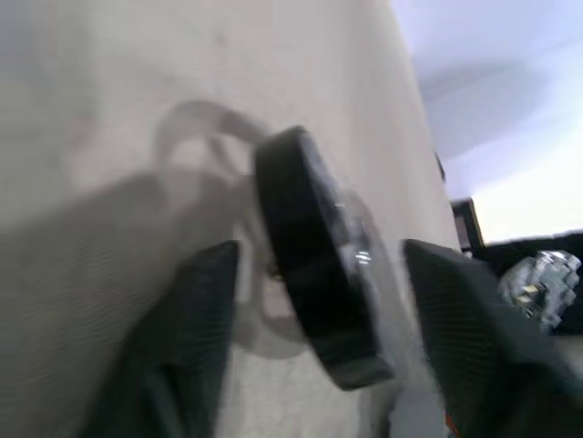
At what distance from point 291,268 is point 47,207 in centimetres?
4.9

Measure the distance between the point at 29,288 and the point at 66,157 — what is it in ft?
0.088

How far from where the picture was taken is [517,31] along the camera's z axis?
0.825m

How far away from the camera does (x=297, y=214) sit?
8.1 centimetres

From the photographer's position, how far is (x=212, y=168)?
0.111 m

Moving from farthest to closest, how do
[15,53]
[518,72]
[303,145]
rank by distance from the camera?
[518,72] → [303,145] → [15,53]

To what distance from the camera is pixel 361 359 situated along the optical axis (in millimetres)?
85

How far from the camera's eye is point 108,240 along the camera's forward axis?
75 mm

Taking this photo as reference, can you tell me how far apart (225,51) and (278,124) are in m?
0.036

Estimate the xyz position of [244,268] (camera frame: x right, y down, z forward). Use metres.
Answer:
(-0.014, 0.015, 0.112)

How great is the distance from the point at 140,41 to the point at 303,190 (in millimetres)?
62

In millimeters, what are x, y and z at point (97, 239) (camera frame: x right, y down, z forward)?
(-39, 4, 73)

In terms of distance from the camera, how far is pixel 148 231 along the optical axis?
3.31 inches

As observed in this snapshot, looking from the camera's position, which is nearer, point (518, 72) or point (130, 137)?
point (130, 137)

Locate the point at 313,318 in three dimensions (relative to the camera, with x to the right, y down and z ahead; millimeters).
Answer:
(5, 22, 81)

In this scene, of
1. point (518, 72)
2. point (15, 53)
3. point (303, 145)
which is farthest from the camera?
point (518, 72)

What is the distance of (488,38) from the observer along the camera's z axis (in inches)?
32.99

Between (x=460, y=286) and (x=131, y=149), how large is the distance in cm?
8.2

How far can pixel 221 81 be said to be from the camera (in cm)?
12.7

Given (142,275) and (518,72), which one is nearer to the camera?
(142,275)

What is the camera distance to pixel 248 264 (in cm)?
11.4

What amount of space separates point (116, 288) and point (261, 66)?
0.386 ft
